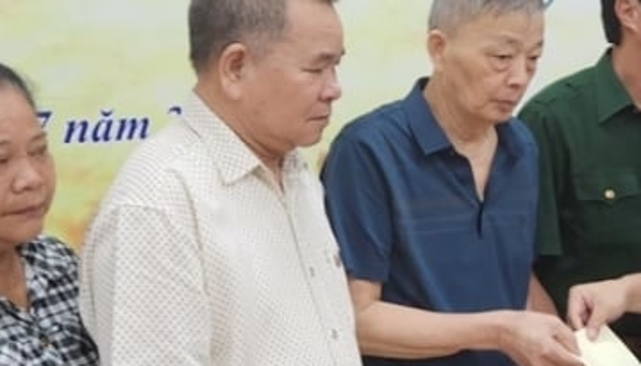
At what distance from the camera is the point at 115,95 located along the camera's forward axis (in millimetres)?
2616

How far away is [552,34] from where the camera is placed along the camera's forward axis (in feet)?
11.8

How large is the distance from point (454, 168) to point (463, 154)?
33 mm

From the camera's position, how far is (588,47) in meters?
3.69

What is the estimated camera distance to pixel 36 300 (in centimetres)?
162

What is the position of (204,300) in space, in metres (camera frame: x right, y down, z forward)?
(-0.14, 0.14, 1.46)

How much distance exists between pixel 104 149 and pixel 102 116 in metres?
0.07

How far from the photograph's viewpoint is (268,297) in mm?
1552

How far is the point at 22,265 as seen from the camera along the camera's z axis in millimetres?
1655

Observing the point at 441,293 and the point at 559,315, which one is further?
the point at 559,315

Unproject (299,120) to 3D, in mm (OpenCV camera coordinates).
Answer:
(-28, -83, 1594)

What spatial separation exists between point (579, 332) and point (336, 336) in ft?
1.81

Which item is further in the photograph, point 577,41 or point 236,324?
point 577,41

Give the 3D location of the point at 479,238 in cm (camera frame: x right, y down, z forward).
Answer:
(26, 9, 196)

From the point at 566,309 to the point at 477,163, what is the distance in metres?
0.46

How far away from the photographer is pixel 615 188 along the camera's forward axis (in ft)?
7.68

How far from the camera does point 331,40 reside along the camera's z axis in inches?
62.9

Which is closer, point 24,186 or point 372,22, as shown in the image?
point 24,186

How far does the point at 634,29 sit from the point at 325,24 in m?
1.06

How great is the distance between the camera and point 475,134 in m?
2.00

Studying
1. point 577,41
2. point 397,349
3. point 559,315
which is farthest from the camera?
point 577,41

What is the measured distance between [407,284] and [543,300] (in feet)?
1.56

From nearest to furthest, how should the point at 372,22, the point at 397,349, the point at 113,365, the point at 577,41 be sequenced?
the point at 113,365 < the point at 397,349 < the point at 372,22 < the point at 577,41
